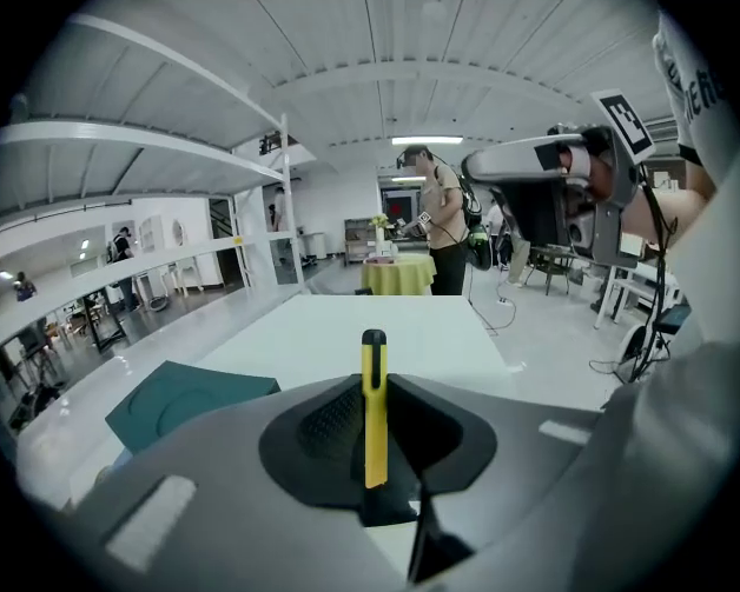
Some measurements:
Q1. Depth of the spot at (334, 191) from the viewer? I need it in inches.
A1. Its depth is about 165.5 inches.

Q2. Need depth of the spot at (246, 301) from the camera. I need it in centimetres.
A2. 106.8 centimetres from the camera.

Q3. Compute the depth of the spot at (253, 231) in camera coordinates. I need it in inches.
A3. Around 53.3 inches.

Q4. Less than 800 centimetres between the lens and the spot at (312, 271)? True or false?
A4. True.

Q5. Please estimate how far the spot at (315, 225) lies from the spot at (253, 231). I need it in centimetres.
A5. It comes to 352.0 centimetres.

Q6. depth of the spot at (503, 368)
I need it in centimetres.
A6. The depth is 24.1 centimetres.

